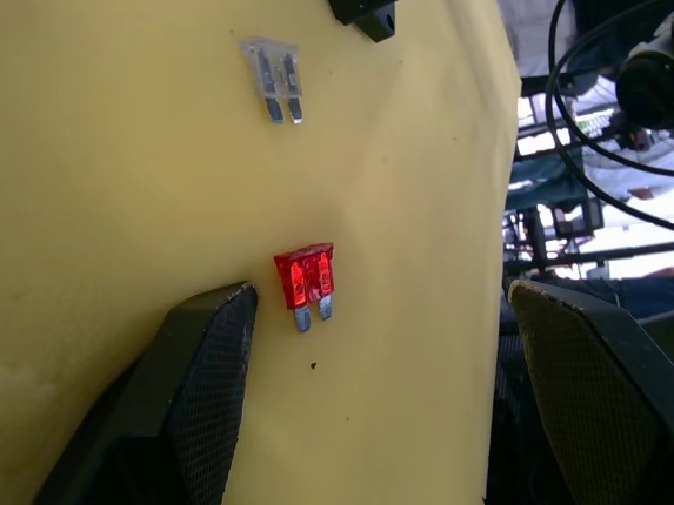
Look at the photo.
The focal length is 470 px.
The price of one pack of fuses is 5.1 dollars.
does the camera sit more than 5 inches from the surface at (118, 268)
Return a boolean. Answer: false
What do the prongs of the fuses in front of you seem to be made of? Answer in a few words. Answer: Silvery metal
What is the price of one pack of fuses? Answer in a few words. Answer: 5.1 dollars
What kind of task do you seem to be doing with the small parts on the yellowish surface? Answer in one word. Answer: Sorting
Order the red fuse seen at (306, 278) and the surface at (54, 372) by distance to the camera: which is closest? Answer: the surface at (54, 372)
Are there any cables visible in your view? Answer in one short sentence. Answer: Yes, dark cables are visible.
